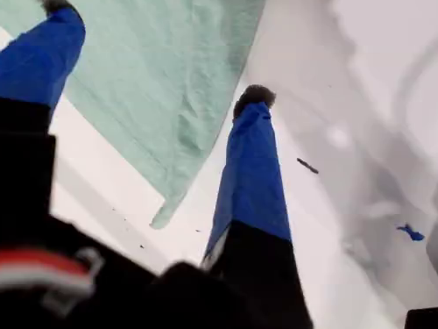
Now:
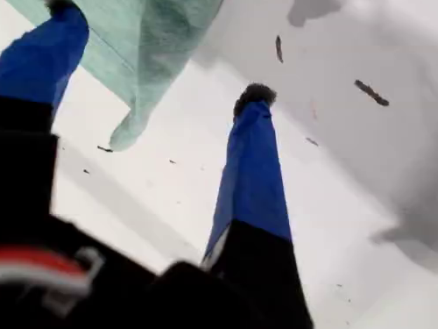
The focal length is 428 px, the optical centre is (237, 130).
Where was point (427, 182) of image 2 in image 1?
[358, 224]
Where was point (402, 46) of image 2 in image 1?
[319, 130]
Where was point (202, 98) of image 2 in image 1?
[216, 177]
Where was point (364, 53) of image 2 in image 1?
[302, 137]
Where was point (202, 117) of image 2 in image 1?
[217, 191]
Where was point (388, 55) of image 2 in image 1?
[314, 136]
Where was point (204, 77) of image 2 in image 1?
[217, 162]
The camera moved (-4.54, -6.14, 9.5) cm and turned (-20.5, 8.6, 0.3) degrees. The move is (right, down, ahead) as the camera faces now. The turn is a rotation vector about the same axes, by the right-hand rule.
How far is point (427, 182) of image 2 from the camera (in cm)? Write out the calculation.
Match in image 1: (358, 224)
Lens distortion: small
Corrected for the turn = (358, 224) rotated by (20.5, -8.6, -0.3) degrees = (289, 68)
Parallax in x = 289 − 427 = -138 px
Pixels from centre = 289 − 237 = 52 px
Depth = (focal length × move right − pixels from centre × move ahead) / parallax = (428 × (-4.54) − 52 × 9.5) / (-138) = (-1943.12 − 494) / (-138) = -2437.12 / (-138) = 17.7 cm
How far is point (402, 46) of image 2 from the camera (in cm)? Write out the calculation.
Match in image 1: (319, 130)
Lens distortion: small
Corrected for the turn = (319, 130) rotated by (20.5, -8.6, -0.3) degrees = (256, -29)
Parallax in x = 256 − 402 = -146 px
Pixels from centre = 256 − 237 = 19 px
Depth = (focal length × move right − pixels from centre × move ahead) / parallax = (428 × (-4.54) − 19 × 9.5) / (-146) = (-1943.12 − 180.5) / (-146) = -2123.62 / (-146) = 14.5 cm
